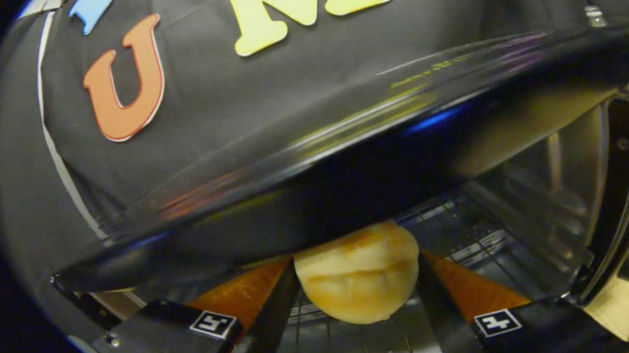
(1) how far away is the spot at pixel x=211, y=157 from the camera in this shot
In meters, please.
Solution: About 0.537 m.
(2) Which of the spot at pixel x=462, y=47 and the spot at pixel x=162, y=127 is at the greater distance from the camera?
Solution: The spot at pixel x=162, y=127.
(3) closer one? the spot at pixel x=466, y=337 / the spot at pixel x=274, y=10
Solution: The spot at pixel x=466, y=337.
